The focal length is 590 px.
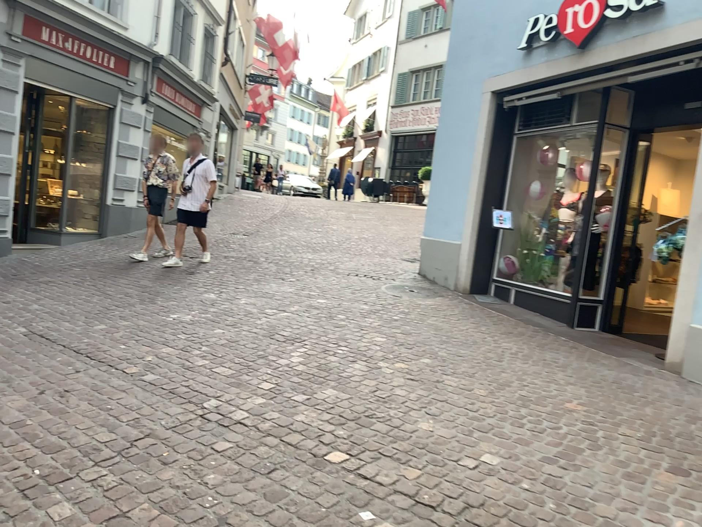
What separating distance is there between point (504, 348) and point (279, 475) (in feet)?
9.08

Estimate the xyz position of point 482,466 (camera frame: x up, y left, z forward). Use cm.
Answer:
(-94, -63, 270)

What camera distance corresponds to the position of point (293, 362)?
4.12 metres

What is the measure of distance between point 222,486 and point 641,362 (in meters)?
3.69

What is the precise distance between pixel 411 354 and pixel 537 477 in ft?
6.28

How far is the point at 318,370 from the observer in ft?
13.0

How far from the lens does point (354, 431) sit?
303cm

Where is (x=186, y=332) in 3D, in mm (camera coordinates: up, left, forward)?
(-562, 1309, 4824)

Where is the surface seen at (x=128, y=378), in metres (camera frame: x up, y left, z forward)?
(-0.72, 1.36, 3.68)

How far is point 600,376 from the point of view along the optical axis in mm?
4223

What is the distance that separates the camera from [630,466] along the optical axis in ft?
9.14

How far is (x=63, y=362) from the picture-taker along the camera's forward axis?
395cm

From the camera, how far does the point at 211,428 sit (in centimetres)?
300

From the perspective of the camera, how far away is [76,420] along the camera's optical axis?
3049 millimetres

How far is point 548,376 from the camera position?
4.14 meters

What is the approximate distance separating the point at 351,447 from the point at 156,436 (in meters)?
0.96

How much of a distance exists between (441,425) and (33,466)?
1977mm
